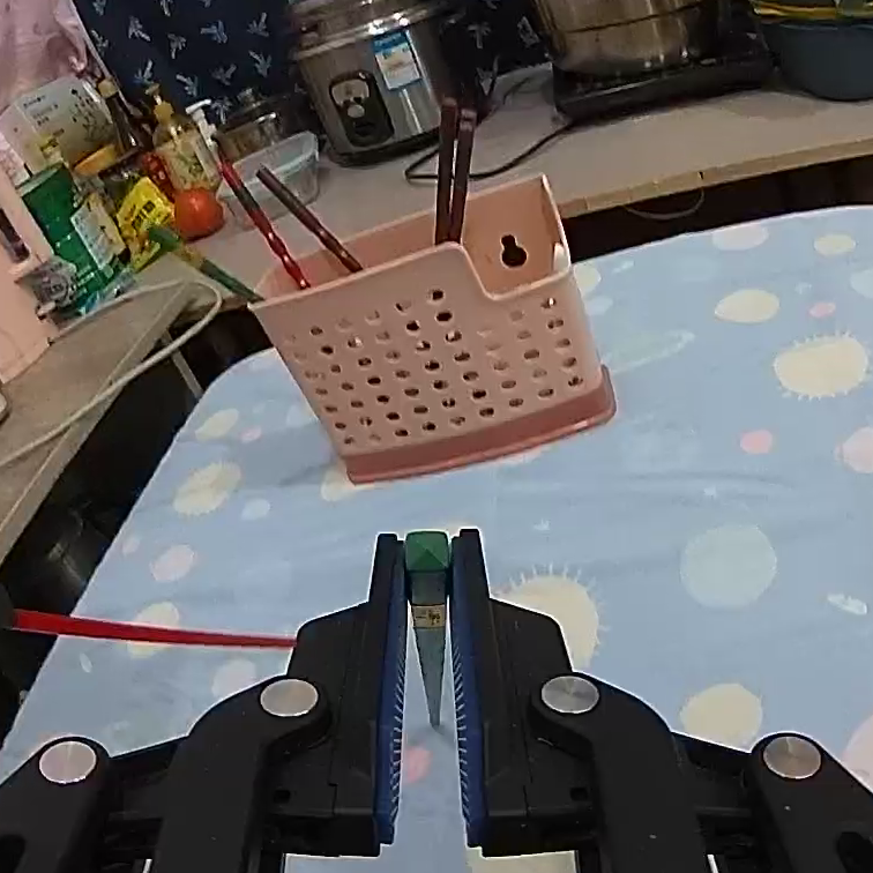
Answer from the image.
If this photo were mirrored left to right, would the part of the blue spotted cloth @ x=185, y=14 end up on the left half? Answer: no
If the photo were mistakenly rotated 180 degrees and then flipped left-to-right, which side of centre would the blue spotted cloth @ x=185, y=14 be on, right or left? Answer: left
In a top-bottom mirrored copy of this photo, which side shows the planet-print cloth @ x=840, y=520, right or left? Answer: right
